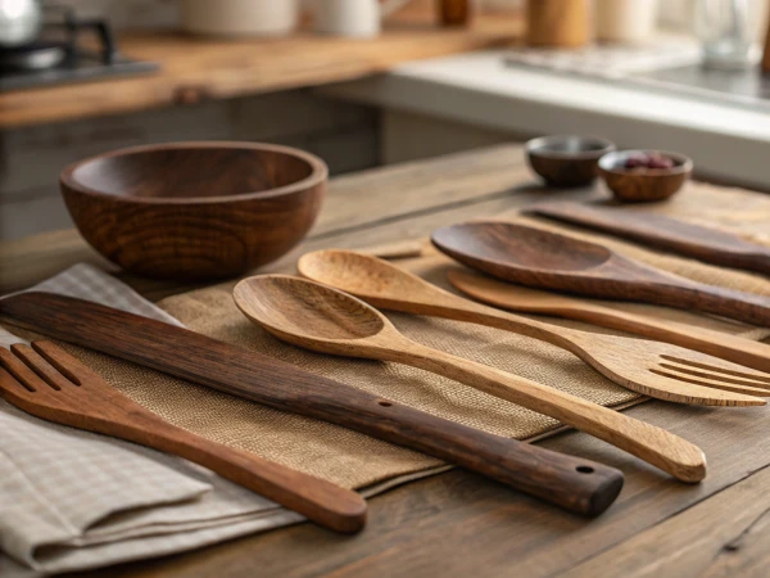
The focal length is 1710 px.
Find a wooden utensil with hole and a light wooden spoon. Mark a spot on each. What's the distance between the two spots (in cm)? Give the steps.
Wooden utensil with hole: pixel (674, 290), depth ≈ 84.1 cm
Light wooden spoon: pixel (588, 346), depth ≈ 76.7 cm
Gap in the image plane ≈ 5.2 cm
Depth gap = 84.1 − 76.7 = 7.4 cm
Straight-line distance = √(gap in the image plane² + depth gap²) = √(5.2² + 7.4²) = 9.0 cm
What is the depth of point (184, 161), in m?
0.924
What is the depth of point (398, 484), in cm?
67.6
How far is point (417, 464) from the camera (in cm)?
68.4
